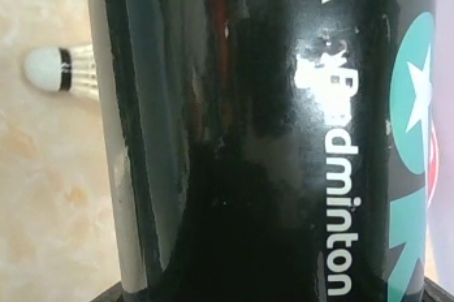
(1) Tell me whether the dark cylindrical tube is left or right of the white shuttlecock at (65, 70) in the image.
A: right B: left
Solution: A
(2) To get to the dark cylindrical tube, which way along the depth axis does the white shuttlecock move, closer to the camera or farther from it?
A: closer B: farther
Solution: A
